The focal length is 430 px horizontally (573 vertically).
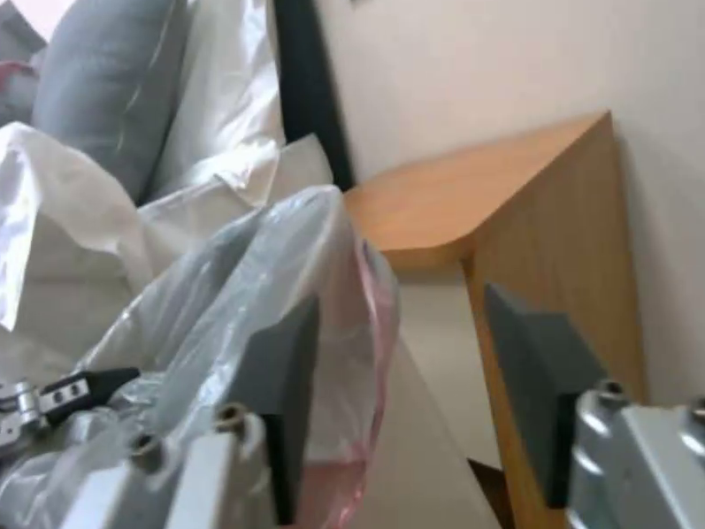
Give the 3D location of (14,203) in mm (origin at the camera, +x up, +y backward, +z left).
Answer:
(43, -417, 318)

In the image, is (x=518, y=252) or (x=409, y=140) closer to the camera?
(x=518, y=252)

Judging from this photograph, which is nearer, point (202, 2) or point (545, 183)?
point (545, 183)

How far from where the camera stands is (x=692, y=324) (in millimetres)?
527

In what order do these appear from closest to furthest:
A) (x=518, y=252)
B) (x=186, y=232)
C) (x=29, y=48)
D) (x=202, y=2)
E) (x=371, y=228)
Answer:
(x=518, y=252) → (x=371, y=228) → (x=186, y=232) → (x=202, y=2) → (x=29, y=48)

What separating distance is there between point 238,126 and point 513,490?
602 millimetres

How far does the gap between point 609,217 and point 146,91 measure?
68.0cm

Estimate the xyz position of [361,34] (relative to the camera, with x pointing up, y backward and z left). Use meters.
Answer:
(0.302, -0.759, -0.017)

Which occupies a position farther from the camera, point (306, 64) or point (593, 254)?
point (306, 64)

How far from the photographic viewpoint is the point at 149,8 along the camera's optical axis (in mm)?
689

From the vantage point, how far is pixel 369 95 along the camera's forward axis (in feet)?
2.58

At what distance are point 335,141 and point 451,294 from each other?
55.1 cm

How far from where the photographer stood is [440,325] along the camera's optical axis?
36.6 cm

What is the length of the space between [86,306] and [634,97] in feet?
2.13

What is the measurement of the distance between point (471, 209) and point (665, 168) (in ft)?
1.01

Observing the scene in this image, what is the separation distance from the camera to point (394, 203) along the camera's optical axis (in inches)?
19.90

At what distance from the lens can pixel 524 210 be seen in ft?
1.20

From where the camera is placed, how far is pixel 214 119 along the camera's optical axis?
2.448 feet

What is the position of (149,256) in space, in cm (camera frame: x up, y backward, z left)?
(0.7, -53.7, 24.8)

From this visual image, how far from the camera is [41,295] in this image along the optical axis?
43.0cm

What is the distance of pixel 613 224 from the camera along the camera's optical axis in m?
0.51

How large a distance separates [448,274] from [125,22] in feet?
2.01

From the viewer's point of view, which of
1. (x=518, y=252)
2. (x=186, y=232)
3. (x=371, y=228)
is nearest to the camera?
(x=518, y=252)
